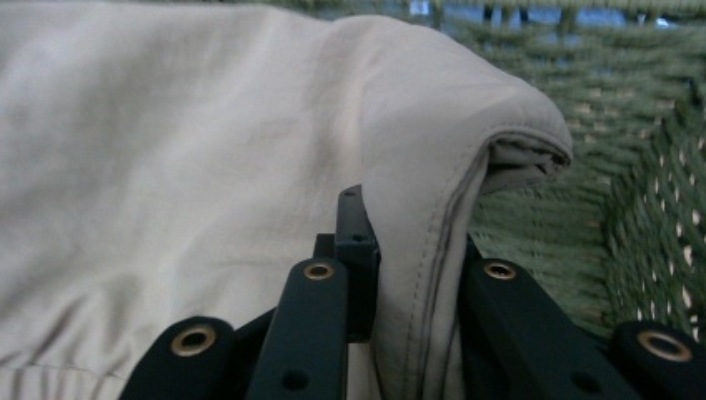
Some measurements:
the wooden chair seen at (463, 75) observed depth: No wooden chair in view.
garment (x, y): (167, 150)
